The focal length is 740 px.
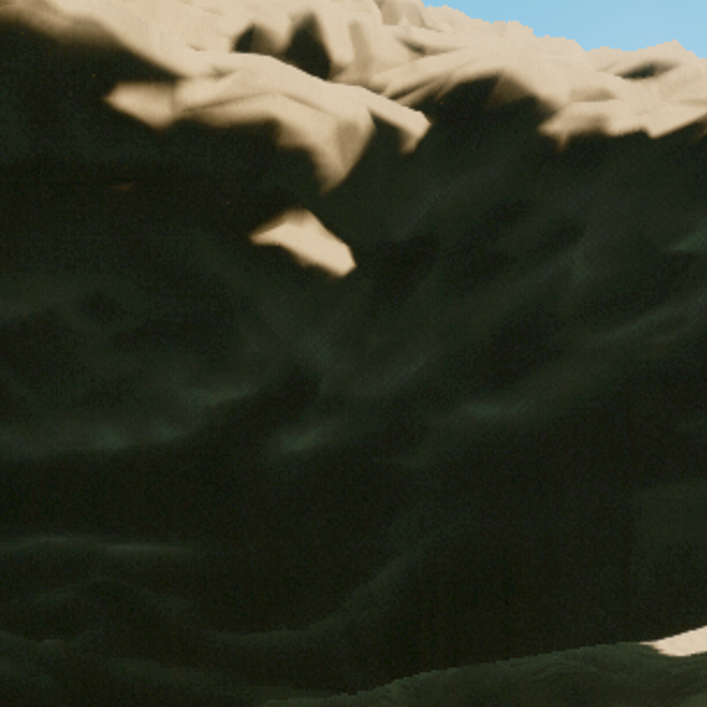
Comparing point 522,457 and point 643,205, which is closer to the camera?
point 643,205

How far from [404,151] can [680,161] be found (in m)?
3.43

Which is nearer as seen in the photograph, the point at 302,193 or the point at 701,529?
the point at 302,193

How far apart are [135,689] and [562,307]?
28.5ft

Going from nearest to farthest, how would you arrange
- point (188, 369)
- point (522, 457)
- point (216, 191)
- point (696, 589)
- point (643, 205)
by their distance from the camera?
point (216, 191) < point (188, 369) < point (643, 205) < point (522, 457) < point (696, 589)

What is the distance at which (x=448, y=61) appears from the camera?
8.33 m

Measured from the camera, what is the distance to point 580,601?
13863mm

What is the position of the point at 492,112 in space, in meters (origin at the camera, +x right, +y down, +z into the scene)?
(1.41, -2.57, 7.99)

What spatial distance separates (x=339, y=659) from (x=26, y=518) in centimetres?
523

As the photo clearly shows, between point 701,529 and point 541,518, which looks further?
point 701,529

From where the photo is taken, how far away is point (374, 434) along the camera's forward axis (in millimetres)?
10714

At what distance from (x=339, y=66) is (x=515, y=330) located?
4.20m

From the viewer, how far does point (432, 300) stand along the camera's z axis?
9.61 metres

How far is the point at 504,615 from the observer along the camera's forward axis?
44.1 ft

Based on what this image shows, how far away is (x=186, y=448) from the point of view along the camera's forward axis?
9.30m

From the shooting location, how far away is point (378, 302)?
27.7 ft

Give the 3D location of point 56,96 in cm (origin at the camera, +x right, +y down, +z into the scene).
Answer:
(-255, -222, 588)

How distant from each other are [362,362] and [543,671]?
9.09 m

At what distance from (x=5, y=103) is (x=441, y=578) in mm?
9918

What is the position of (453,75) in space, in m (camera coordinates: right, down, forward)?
(1.02, -3.02, 8.04)

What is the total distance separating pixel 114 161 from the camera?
638 centimetres

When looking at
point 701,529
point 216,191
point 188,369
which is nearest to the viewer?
point 216,191

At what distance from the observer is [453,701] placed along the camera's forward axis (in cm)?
1467
